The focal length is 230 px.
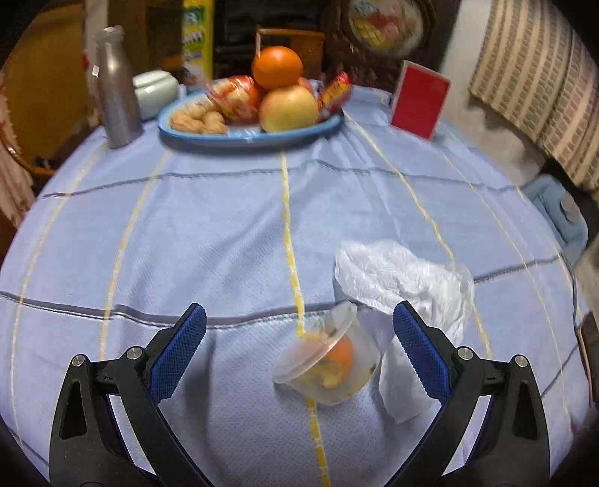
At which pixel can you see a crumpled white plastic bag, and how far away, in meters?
[404,277], 0.130 meters

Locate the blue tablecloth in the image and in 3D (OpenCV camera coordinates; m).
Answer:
(225, 232), at (-0.062, -0.006, 0.183)

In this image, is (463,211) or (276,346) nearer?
(276,346)

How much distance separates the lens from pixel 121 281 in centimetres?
14.0

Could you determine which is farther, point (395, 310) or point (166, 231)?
point (166, 231)

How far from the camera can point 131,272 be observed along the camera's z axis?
14.6cm

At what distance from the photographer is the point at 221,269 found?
0.525 ft

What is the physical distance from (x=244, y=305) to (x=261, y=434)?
0.085m

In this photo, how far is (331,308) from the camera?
152mm

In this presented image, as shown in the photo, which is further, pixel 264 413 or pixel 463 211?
pixel 463 211

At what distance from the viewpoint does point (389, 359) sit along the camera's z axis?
11.0 centimetres

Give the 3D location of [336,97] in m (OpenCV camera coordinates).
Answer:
(0.055, -0.219, 0.303)

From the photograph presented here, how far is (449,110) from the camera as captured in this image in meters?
1.177

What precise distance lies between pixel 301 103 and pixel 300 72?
62mm

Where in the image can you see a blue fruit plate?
(247, 131)

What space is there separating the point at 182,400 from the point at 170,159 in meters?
0.266

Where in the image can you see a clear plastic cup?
(330, 363)

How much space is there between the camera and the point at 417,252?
19.3cm

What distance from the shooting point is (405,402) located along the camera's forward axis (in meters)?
0.094

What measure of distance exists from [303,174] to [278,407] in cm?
21.2

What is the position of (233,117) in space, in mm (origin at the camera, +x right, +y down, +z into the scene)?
(-98, -180, 296)

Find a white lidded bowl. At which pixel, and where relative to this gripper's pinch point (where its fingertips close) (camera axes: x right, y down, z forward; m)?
[155, 88], offset (-0.269, -0.317, 0.166)

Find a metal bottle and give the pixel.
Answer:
[116, 86]
